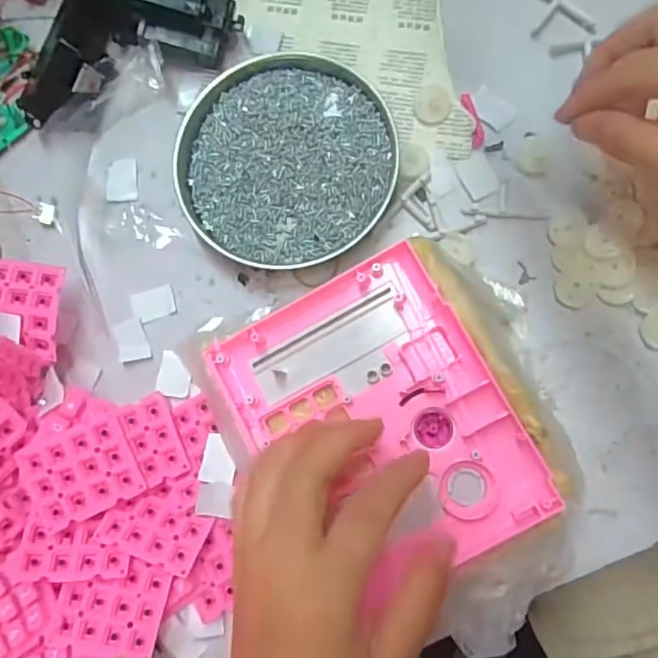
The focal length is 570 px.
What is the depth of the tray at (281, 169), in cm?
36.3
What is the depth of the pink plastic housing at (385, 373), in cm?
31.1
